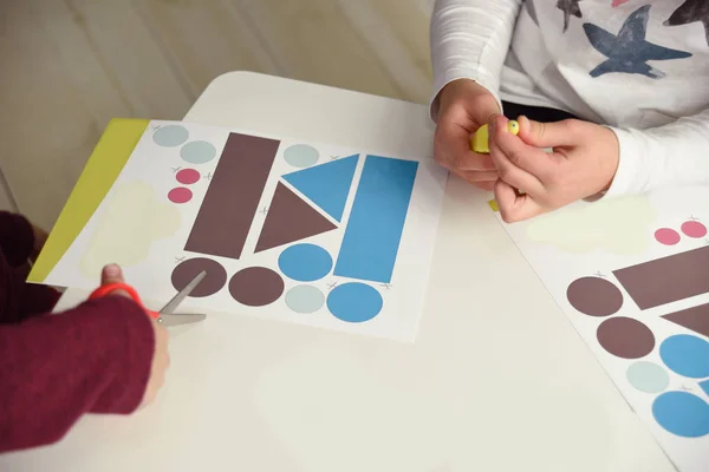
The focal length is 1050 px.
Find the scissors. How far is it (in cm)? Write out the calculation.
Pixel: (167, 309)
Endpoints: (89, 295), (206, 315)
Span in the image = √((206 - 89)² + (315 - 295)²) = 119 px
True span ≈ 9.3 cm
Distance = focal length × true span / span in the image = 1050 × 9.3 / 119 = 82.1 cm
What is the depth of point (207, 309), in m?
0.842
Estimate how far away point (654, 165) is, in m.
0.904
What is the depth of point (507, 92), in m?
1.071
